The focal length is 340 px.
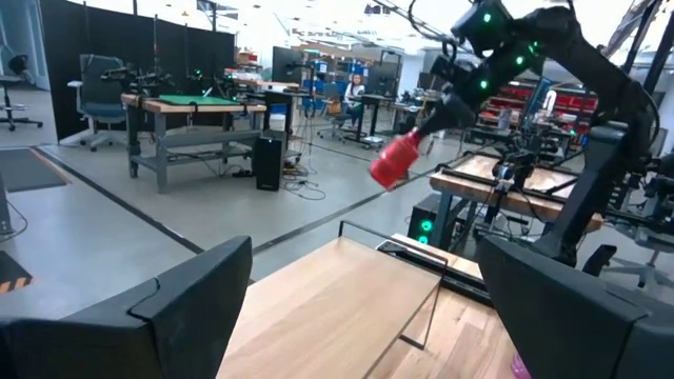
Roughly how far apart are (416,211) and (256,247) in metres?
1.193

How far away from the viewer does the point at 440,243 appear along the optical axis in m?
2.071

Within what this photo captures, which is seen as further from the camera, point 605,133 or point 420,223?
point 420,223

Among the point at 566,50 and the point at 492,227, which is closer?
the point at 566,50

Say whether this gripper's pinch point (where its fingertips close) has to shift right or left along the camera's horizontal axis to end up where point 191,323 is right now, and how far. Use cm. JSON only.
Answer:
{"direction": "left", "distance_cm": 4.1}

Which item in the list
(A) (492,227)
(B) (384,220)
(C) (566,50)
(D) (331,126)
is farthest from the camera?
(D) (331,126)

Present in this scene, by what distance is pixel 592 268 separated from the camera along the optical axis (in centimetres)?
124.4

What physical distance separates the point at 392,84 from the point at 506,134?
2.545 meters

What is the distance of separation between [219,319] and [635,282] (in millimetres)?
3330

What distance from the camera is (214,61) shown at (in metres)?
4.618

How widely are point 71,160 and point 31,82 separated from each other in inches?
115.92

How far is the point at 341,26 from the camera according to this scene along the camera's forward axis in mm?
5185

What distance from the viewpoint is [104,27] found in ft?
13.303

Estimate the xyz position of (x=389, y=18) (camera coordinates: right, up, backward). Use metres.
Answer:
(0.740, 2.577, -5.021)

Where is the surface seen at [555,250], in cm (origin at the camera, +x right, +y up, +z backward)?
(40.8, -10.9, -63.8)

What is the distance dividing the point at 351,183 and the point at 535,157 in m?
2.777

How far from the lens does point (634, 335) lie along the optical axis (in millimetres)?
57

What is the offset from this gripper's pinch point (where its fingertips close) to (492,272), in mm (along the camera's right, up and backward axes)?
(35, -4, 11)

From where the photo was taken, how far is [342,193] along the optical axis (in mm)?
3923

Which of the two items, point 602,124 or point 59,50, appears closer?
point 602,124

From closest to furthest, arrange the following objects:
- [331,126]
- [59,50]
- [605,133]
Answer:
1. [605,133]
2. [59,50]
3. [331,126]

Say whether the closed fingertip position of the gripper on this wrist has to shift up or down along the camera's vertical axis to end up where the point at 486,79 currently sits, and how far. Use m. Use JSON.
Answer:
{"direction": "up", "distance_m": 0.196}

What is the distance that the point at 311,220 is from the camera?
311.4cm

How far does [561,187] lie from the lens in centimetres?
168.2

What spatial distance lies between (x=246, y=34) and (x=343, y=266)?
5.467 meters

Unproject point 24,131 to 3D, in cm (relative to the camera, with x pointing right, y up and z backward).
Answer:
(-433.9, 84.6, -465.4)

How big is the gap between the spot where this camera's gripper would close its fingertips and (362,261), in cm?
46.8
